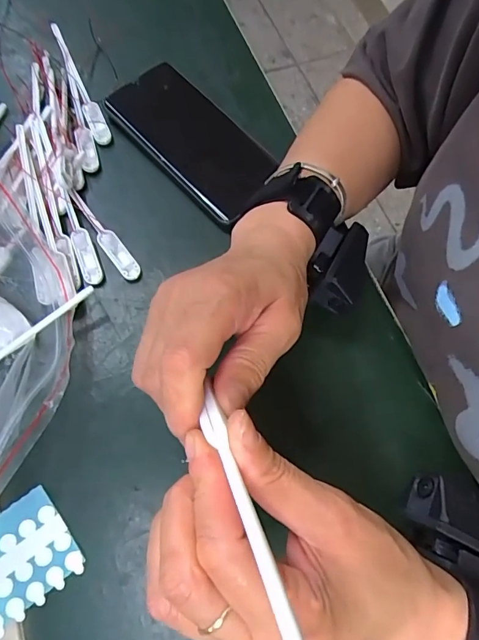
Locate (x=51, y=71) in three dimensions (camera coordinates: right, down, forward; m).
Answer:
(-0.165, -0.218, 0.389)

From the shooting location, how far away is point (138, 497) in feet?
0.940

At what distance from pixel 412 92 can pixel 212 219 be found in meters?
0.169

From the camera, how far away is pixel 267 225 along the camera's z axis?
0.884ft

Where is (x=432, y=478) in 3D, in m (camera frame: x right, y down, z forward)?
(0.103, 0.085, 0.237)

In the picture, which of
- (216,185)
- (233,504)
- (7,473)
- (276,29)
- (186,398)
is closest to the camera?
(233,504)

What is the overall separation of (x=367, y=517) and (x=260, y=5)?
1651 mm

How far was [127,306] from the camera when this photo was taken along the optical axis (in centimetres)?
32.9

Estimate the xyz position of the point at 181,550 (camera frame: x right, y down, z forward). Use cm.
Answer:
(-2.1, 8.2, 15.7)

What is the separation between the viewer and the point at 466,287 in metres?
0.253

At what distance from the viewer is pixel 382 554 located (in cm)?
17.8

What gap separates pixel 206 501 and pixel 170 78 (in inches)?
13.98

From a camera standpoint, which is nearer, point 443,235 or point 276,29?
point 443,235

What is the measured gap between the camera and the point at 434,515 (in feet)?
0.742

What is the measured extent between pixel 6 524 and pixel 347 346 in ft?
0.836

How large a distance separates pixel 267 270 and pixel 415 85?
190 mm

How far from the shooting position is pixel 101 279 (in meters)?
0.333

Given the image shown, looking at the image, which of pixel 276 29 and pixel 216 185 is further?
pixel 276 29

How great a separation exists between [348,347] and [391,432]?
66 mm

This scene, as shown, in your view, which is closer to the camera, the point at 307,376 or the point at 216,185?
the point at 307,376

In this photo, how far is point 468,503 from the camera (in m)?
0.294

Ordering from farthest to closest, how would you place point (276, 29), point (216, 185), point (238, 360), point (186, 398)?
point (276, 29) → point (216, 185) → point (238, 360) → point (186, 398)

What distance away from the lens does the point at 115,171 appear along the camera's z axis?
1.217 feet
